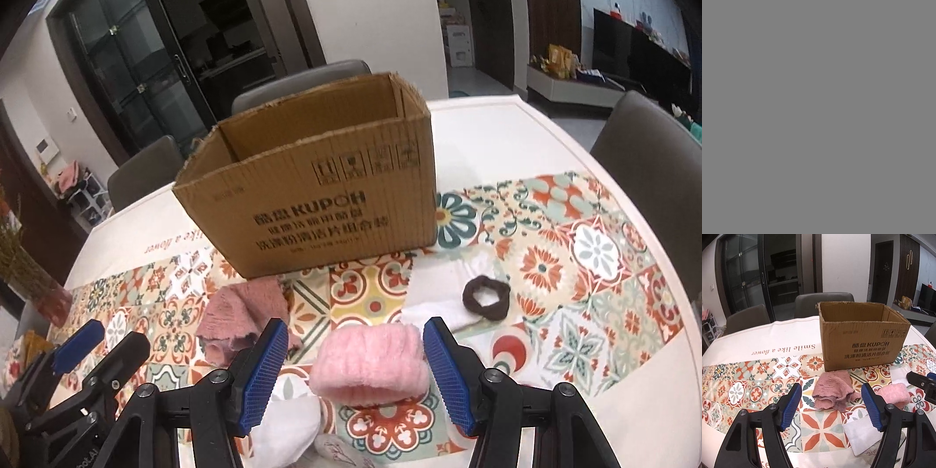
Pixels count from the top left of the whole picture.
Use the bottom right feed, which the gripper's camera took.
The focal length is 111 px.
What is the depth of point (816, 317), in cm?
55.1
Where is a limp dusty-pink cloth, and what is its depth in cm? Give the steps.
Position in the image: (833, 392)
Opposite edges: (812, 394), (855, 390)
Span in pixels = sqrt((855 - 812)^2 + (394 - 390)^2) = 43 px
True span ≈ 9.0 cm
Distance from the camera = focal length * true span / span in pixels = 111 * 9.0 / 43 = 23.2 cm
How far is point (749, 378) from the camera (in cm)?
28.4
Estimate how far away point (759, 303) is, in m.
1.193
